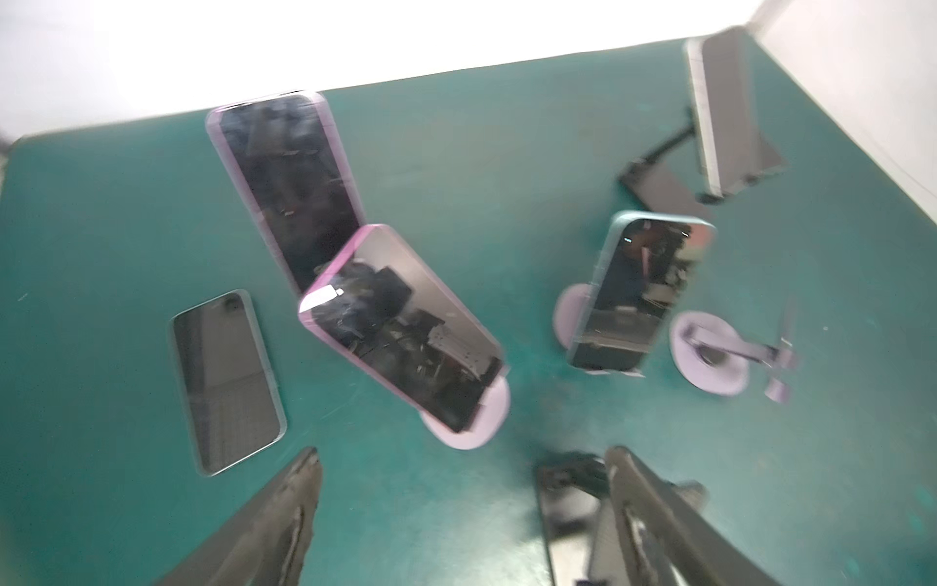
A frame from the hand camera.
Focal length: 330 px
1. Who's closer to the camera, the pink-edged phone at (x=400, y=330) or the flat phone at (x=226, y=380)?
The pink-edged phone.
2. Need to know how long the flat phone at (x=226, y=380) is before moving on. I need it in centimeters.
15.0 centimeters.
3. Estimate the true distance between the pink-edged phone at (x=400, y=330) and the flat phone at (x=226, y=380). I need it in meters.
0.211 meters.
